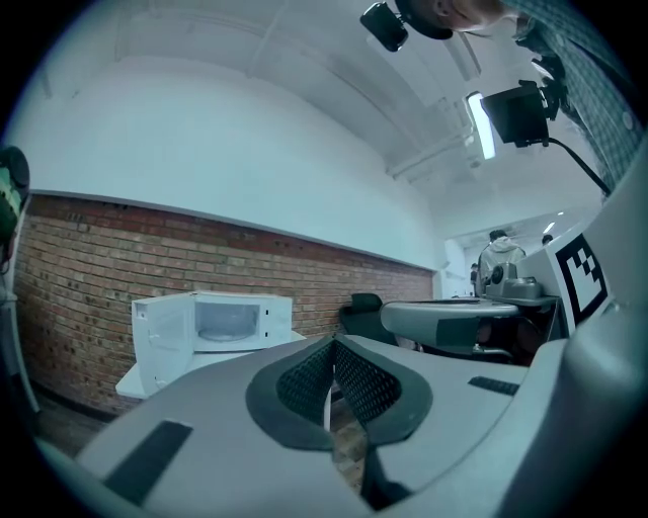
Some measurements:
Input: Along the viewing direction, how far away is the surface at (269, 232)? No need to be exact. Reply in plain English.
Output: About 108 cm from the camera.
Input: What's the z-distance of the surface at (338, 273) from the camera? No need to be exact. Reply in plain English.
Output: About 141 cm.
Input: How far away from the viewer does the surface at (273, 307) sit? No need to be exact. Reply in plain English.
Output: 68 cm.
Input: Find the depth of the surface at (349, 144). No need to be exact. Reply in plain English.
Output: Its depth is about 162 cm.
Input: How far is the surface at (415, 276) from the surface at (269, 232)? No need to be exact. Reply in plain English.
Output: I'd say 237 cm.
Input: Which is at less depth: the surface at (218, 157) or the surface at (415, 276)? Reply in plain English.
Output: The surface at (218, 157) is closest.
